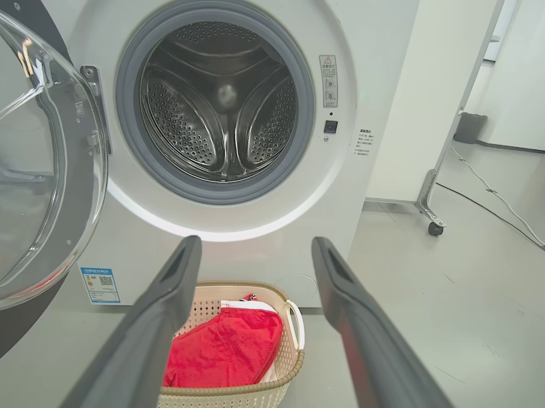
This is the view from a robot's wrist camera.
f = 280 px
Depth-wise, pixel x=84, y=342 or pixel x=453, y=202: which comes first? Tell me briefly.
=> Comparing pixel x=84, y=342 with pixel x=453, y=202, the nearer to the camera is pixel x=84, y=342.
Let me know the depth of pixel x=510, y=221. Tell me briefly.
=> In this image, the depth of pixel x=510, y=221 is roughly 136.9 cm.
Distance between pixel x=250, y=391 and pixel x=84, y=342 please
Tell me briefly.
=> Between pixel x=250, y=391 and pixel x=84, y=342, the distance is 40.1 cm.
